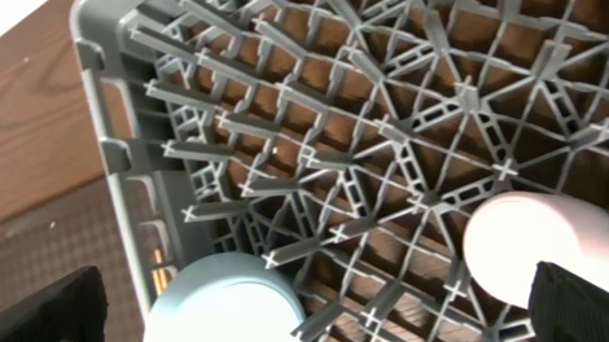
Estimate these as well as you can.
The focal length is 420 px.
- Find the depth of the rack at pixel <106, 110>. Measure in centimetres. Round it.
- 35 centimetres
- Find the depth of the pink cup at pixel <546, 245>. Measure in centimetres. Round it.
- 21 centimetres
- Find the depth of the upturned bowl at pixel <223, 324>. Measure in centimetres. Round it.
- 29 centimetres
